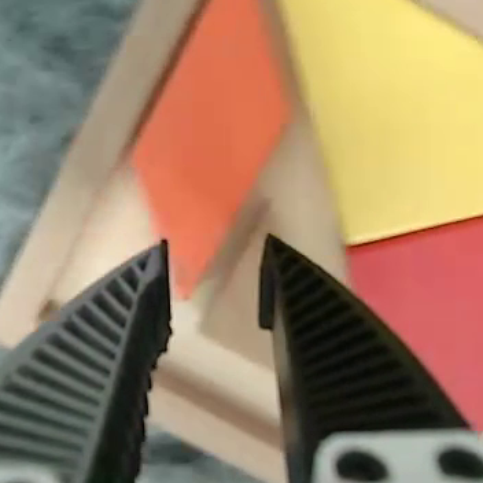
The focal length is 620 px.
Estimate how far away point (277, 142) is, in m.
0.13
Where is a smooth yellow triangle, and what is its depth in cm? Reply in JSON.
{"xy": [442, 133], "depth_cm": 12.3}
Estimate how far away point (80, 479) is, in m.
0.07
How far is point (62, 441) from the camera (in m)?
0.08
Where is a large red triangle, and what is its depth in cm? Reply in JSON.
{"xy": [478, 292], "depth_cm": 12.9}
